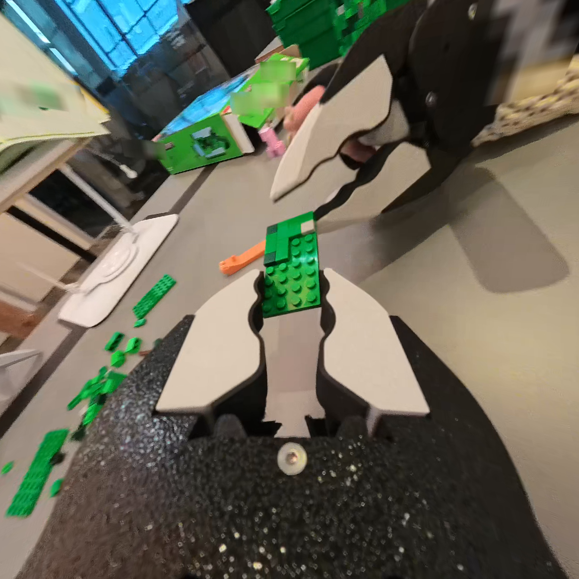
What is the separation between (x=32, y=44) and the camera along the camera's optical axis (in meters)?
0.33

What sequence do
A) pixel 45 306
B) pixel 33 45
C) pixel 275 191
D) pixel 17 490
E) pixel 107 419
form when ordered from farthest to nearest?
pixel 45 306 > pixel 33 45 > pixel 17 490 > pixel 275 191 > pixel 107 419

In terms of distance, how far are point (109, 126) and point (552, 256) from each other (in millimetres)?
4426

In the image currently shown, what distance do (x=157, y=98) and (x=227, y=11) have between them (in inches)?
106.12

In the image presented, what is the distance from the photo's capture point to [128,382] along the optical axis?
68mm

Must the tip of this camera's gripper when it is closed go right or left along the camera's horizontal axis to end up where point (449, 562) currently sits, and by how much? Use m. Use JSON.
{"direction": "right", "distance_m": 0.024}

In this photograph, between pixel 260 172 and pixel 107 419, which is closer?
pixel 107 419

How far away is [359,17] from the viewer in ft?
1.14

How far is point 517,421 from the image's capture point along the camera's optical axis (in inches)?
4.39

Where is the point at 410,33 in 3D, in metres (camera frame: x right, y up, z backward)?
(0.063, 0.134, -0.127)

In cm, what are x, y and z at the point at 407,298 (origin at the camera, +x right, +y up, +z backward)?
(8.1, -0.6, -16.7)

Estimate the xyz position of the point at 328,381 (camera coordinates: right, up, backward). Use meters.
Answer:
(0.011, -0.027, -0.070)

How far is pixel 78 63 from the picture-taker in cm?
366.4

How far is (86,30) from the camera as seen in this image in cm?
354.4

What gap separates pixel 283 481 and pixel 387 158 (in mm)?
164

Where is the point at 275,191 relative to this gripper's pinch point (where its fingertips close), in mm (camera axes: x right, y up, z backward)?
(-9, 50, -3)

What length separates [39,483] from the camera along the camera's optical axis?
217 mm

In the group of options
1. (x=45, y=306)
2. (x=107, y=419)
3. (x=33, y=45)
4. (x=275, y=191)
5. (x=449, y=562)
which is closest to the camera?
(x=449, y=562)

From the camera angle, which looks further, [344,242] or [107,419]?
[344,242]

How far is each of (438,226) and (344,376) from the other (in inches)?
6.72

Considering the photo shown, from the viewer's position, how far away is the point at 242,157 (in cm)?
46.1

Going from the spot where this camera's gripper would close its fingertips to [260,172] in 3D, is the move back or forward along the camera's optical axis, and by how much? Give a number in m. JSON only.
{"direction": "forward", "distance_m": 0.245}

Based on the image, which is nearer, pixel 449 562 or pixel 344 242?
pixel 449 562

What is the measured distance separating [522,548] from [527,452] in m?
0.09

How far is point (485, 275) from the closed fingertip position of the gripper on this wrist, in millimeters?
123

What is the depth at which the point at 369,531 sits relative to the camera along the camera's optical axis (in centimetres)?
4.1

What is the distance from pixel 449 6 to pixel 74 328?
1.697 feet
